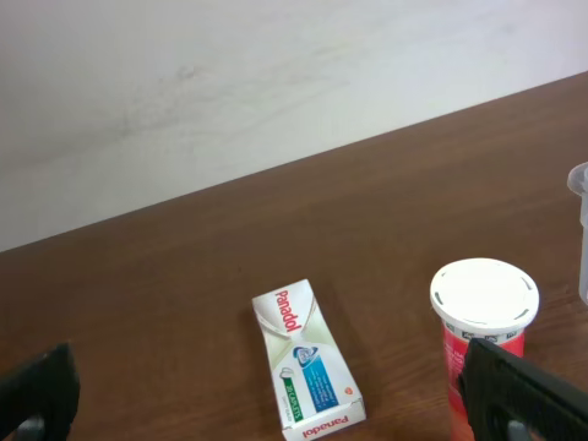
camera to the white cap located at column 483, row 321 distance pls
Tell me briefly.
Around 0.137 m.
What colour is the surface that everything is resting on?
Dark brown
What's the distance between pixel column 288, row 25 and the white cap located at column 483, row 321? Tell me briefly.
Estimated: 0.502 m.
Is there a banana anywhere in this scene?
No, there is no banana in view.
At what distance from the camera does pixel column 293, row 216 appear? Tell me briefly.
I'd estimate 0.487 m.
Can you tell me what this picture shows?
A small Panadol box lies on a dark wooden surface near a red container with a white lid, with part of a clear object at the right edge and dark gripper fingers in the lower corners.
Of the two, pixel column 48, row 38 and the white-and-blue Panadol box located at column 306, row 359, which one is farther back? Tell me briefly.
It's pixel column 48, row 38.
